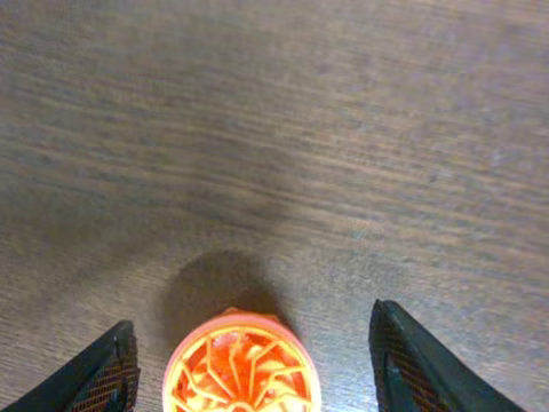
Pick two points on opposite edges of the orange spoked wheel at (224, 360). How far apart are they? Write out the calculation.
Physical size ≈ 4.6 cm
Edge pixels: (170, 360), (310, 360)
Size in the image = 310 - 170 = 140 px
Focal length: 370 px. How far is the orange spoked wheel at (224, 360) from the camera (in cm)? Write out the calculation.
Depth = focal length · physical size / size in the image = 370 · 4.6 / 140 = 12.2 cm
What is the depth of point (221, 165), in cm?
14.9
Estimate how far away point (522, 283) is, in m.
0.142
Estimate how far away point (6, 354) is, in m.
0.147
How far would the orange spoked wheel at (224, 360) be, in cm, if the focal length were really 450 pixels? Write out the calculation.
Depth = focal length · physical size / size in the image = 450 · 4.6 / 140 = 14.8 cm
